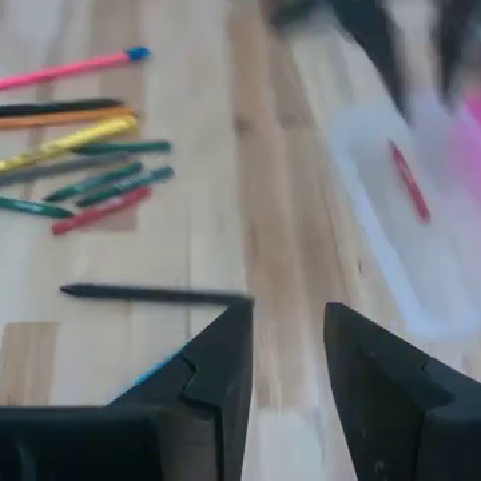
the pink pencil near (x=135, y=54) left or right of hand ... Left
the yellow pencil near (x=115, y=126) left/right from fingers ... Left by 5 in
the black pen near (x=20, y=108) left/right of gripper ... Left
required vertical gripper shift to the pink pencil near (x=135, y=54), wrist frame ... Up by 3 in
